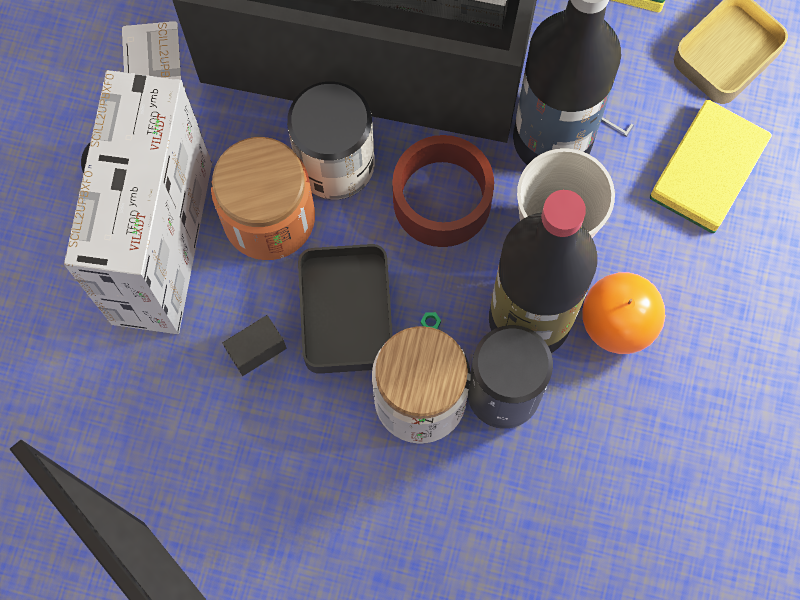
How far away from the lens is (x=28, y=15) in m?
1.40

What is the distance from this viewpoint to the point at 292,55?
1.27 metres

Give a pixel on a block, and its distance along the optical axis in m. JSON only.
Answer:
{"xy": [254, 345], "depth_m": 1.274}

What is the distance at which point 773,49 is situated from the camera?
1382mm

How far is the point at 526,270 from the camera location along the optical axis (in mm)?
1108

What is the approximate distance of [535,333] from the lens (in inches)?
46.79

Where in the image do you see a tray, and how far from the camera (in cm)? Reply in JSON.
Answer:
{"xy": [344, 307], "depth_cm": 131.6}

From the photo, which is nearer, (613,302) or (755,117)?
(613,302)

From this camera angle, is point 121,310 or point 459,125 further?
point 459,125

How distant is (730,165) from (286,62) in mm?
418

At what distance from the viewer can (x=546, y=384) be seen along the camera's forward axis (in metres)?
1.18

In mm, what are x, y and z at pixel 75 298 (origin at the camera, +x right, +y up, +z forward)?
(-298, 1, 1323)

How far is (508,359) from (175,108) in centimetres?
34.0

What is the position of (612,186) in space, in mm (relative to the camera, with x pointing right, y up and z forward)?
(181, 97, 1228)

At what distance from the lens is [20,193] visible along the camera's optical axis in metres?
1.35

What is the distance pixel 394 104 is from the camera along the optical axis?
4.365 feet

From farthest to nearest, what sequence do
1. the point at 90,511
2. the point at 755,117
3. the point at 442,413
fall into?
the point at 755,117 > the point at 442,413 > the point at 90,511

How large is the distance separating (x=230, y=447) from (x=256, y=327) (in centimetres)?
11.0

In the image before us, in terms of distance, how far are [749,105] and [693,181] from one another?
0.11 metres
